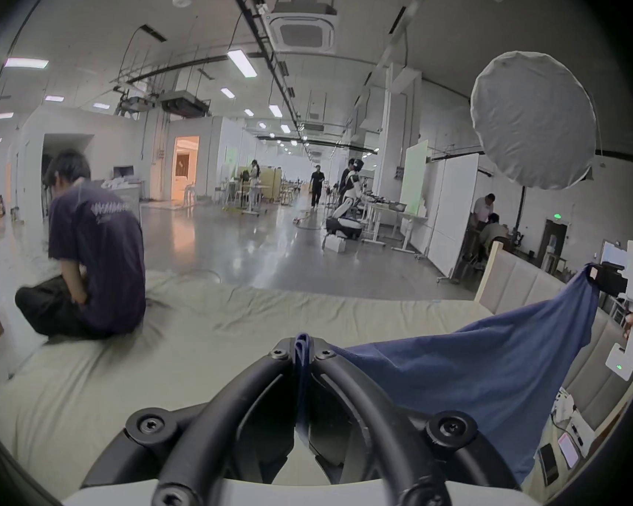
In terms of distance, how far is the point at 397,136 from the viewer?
200.88 inches

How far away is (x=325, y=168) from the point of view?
22.073 feet

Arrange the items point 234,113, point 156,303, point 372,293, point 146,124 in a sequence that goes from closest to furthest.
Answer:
point 156,303
point 372,293
point 146,124
point 234,113

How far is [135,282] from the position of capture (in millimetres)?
522

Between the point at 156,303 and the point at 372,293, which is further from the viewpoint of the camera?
the point at 372,293

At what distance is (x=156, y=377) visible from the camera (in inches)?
15.36

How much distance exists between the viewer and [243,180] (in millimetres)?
5794

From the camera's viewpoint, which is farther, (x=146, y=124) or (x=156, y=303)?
(x=146, y=124)

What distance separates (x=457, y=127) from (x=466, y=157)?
16.032ft

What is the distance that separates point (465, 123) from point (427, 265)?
588.6 cm

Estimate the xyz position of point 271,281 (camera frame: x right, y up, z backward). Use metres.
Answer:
(-0.446, -0.286, -2.060)

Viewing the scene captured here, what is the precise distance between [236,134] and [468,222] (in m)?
7.21

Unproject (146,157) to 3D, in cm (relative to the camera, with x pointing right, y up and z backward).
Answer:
(-546.1, 310.3, -486.4)

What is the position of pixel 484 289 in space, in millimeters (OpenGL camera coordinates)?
(1022, -225, -1011)

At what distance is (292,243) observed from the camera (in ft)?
11.11

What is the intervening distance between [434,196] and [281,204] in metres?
4.72

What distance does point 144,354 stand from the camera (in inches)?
17.43

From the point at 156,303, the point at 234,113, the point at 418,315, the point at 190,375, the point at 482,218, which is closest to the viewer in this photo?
the point at 190,375

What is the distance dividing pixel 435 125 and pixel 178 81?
826.1 centimetres

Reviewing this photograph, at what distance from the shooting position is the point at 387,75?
429.6 centimetres

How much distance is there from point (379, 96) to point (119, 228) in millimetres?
7392

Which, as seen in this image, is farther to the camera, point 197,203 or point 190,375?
point 197,203

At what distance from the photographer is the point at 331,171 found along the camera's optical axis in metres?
6.62
